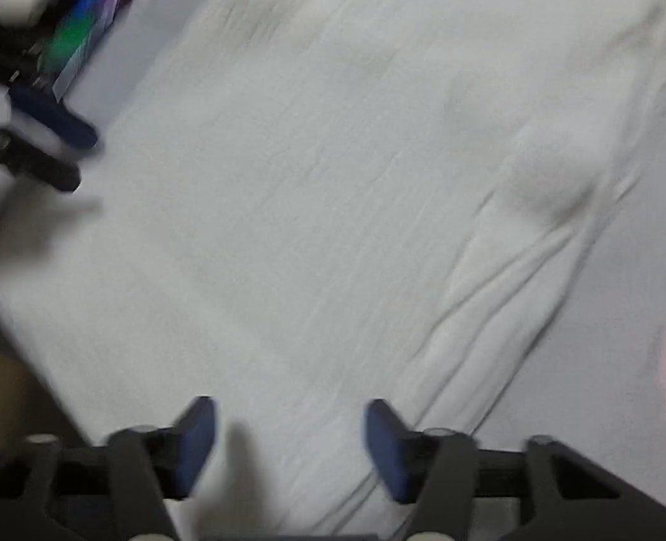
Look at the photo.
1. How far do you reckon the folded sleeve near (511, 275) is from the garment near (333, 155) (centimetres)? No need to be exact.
10
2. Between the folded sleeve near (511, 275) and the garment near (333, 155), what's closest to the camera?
folded sleeve
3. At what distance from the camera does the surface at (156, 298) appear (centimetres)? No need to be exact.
22
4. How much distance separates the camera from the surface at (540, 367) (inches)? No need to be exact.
7
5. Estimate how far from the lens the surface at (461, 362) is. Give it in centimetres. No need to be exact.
17
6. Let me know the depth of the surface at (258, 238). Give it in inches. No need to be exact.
8
